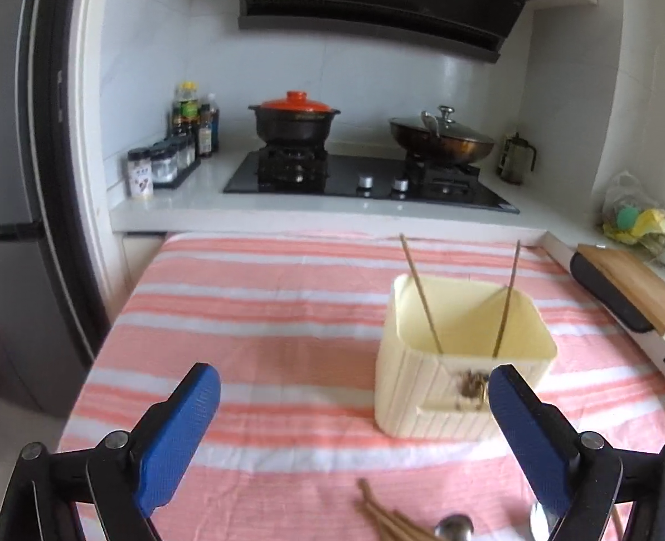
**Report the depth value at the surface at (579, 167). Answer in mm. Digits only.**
837

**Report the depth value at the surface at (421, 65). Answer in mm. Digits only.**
1039

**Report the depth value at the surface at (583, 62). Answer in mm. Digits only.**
730

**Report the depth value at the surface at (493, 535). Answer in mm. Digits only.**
221

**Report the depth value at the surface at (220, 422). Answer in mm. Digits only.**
320

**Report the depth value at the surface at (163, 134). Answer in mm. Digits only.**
892

